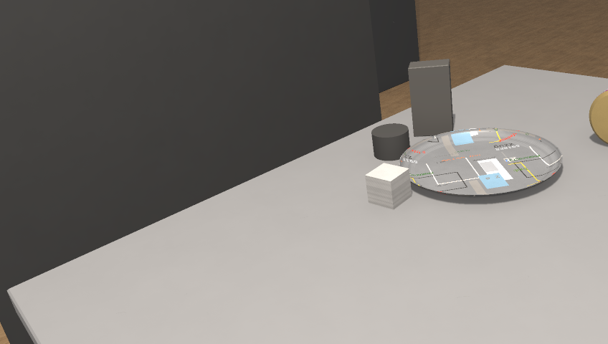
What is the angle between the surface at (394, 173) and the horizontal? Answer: ~1°.
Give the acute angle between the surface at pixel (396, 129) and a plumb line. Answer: ~90°.
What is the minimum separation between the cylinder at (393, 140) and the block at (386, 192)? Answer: ~0.072 meters.
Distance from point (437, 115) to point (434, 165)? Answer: ~0.095 meters.
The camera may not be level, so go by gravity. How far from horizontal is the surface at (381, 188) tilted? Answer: ~90°.
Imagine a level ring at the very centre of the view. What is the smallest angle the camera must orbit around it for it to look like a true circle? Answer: ~66°.
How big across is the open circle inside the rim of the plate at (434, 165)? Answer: ~0.164 meters.
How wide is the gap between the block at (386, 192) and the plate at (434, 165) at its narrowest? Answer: ~0.005 meters.
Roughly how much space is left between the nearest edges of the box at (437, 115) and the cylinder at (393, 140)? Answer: ~0.030 meters.
